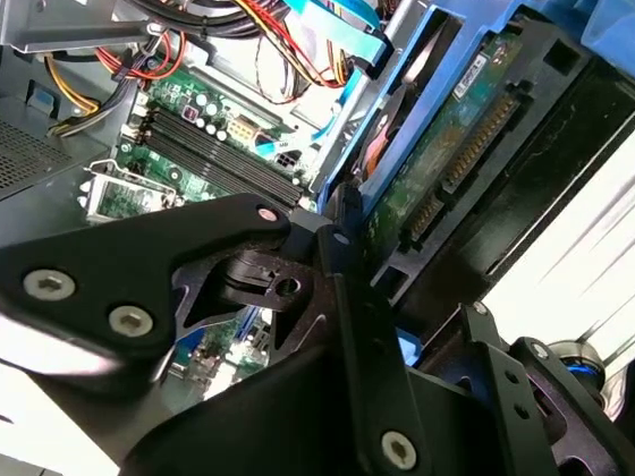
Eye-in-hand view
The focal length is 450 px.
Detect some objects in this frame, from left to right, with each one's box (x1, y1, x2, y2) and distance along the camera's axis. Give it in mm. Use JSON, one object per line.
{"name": "green motherboard", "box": [88, 68, 305, 221], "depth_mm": 340}
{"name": "black RAM slot", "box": [144, 131, 296, 210], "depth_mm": 353}
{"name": "black RAM slot", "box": [151, 110, 302, 202], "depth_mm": 358}
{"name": "green motherboard", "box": [173, 317, 240, 366], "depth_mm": 454}
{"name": "green motherboard", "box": [364, 33, 520, 265], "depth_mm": 121}

